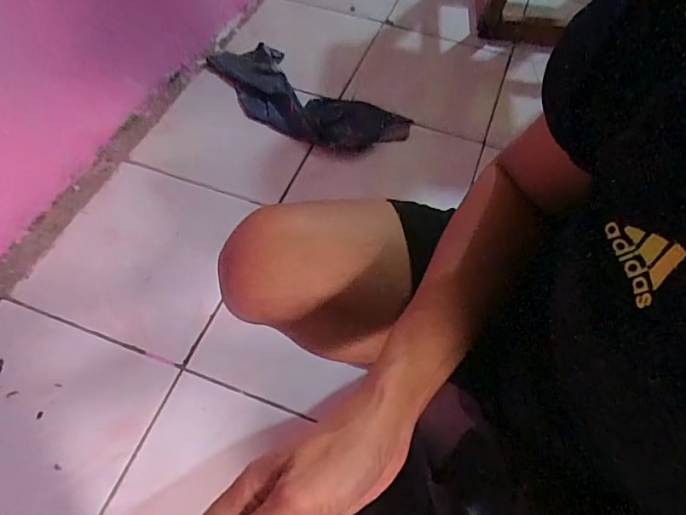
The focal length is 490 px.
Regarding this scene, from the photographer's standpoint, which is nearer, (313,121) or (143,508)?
(143,508)

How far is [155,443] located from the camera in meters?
0.62

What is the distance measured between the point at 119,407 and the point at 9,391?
14.7 centimetres

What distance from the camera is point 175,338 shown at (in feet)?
2.35

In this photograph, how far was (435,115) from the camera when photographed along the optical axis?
4.512 ft

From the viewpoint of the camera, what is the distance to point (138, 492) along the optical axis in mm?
595

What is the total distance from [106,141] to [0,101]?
0.17 metres

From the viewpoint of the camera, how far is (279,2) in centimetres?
128.1

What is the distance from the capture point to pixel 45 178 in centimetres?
83.5

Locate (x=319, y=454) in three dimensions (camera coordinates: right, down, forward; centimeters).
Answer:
(-1.2, 10.0, 25.0)

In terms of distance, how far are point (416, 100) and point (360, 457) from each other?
3.859 feet

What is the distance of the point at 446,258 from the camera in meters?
0.33

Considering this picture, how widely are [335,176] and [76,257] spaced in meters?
0.48

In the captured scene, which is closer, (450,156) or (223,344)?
(223,344)

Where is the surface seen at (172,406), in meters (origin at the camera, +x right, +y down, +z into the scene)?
(-0.226, 0.197, 0.649)

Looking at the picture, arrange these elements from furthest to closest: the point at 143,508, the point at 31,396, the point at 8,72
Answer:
the point at 8,72, the point at 31,396, the point at 143,508

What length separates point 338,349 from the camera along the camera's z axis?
1.317ft

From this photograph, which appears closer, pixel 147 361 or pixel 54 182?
pixel 147 361

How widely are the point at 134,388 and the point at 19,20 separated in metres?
0.61

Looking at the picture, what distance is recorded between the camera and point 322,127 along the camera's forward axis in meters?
0.98

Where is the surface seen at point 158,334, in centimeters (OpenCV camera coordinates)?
(-27.1, 11.3, 71.5)

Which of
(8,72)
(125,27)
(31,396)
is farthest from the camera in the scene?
(125,27)

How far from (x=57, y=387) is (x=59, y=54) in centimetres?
55.1
